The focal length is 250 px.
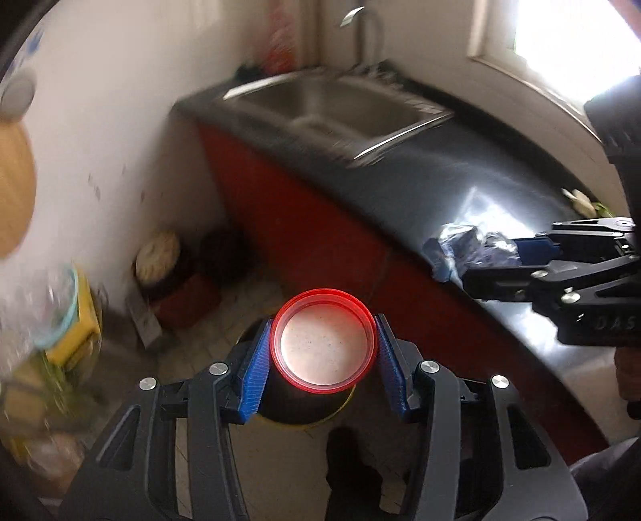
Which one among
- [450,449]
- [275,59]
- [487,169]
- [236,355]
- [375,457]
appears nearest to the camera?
[450,449]

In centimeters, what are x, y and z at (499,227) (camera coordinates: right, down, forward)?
(24.2, -4.5, 26.4)

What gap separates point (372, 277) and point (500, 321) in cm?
23.6

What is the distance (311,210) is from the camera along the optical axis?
0.434m

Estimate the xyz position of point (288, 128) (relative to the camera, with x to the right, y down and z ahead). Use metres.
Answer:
(-0.054, -0.224, 0.373)

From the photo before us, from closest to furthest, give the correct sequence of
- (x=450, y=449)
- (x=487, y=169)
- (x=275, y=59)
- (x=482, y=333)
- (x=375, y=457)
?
(x=450, y=449) < (x=482, y=333) < (x=487, y=169) < (x=275, y=59) < (x=375, y=457)

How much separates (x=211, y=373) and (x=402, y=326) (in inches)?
16.23

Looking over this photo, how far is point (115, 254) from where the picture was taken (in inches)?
27.68

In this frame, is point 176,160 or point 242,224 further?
point 242,224

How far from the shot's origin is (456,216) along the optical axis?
27.0cm

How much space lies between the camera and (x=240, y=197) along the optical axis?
0.726 meters

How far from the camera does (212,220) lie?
1004 millimetres

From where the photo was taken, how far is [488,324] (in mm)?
218

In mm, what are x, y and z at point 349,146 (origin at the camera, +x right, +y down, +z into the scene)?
(44, -169, 335)

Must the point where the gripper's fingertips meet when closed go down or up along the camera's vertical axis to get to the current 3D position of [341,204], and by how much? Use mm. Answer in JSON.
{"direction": "up", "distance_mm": 102}

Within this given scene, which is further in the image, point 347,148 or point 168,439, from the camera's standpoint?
point 347,148

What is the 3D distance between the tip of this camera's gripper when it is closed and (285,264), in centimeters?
66.0

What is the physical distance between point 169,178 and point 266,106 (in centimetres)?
43.5

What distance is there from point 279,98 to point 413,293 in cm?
64.4

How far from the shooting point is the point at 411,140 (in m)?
0.368

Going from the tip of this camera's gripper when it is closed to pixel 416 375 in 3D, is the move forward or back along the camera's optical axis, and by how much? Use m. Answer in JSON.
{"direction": "back", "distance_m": 0.060}

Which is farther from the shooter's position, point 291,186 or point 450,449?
point 291,186

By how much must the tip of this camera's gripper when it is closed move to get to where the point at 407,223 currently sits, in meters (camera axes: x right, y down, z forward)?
(0.098, -0.077, 0.131)

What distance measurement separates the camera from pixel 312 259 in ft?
1.895

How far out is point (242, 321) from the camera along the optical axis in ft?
3.163

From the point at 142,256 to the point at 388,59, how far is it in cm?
104.1

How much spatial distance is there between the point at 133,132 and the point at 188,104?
21.5 cm
